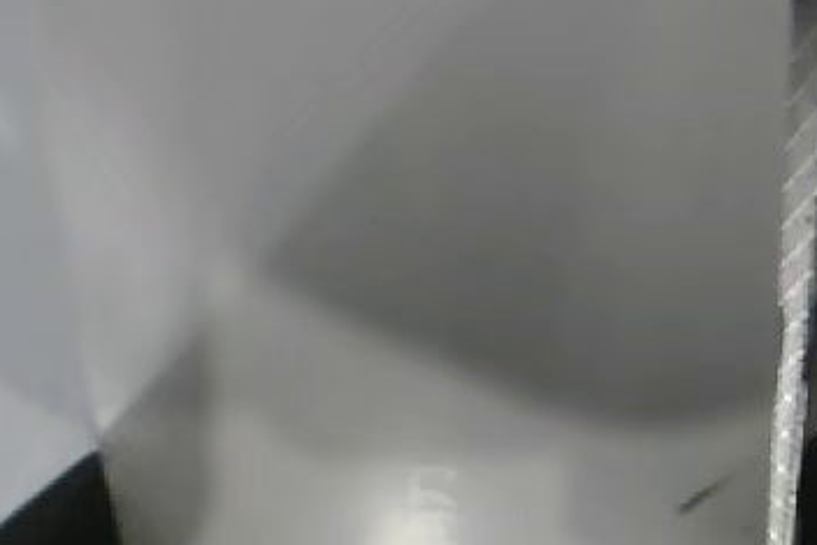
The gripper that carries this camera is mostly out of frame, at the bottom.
Query: Quick one: depth of the eraser at pixel (430, 346), in inches? Digits only.
Result: 4.0
Query: Which way and how far, horizontally and vertically, to line the fingers up with the eraser at pixel (430, 346), in inches? Digits only. Positive means right and up.
Result: [-0.1, +1.0]
